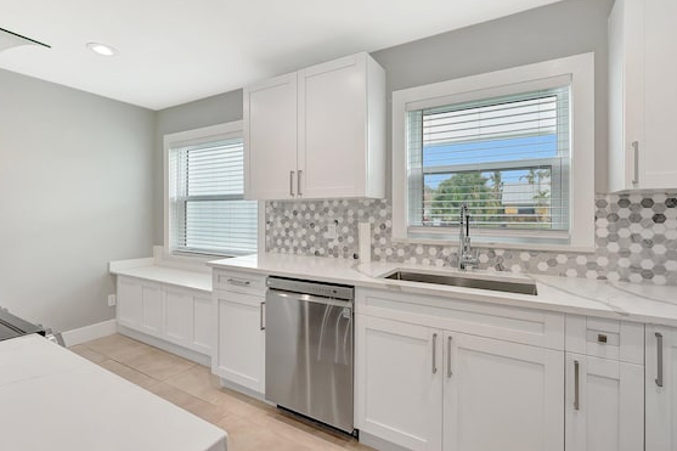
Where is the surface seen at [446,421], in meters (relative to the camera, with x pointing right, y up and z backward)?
(0.53, -0.95, -1.70)

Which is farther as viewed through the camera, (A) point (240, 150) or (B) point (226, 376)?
(A) point (240, 150)

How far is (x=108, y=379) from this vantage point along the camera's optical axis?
0.81 m

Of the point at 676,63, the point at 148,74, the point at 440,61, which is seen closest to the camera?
the point at 676,63

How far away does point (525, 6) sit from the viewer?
1968 mm

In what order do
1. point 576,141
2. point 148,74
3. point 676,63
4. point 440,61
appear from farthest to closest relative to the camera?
point 148,74, point 440,61, point 576,141, point 676,63

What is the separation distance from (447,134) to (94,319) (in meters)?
3.79

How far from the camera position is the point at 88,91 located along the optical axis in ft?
10.8

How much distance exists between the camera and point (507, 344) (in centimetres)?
155

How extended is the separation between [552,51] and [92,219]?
4.12 metres

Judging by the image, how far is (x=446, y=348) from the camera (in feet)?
5.51

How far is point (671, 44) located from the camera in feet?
4.86

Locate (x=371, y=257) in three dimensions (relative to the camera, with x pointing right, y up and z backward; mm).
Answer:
(243, -232, -2529)

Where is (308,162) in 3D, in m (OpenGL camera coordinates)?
(-0.22, 0.46, -2.44)

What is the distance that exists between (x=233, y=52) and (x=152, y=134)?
2007 mm

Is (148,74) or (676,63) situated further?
(148,74)

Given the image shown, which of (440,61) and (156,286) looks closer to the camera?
(440,61)

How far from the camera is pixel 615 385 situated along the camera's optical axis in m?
1.38

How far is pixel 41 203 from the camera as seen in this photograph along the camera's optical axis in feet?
10.0

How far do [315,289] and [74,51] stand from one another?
2.52 metres

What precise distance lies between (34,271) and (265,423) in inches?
101

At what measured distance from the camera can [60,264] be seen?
3.20 m

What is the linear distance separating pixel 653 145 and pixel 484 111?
2.92ft
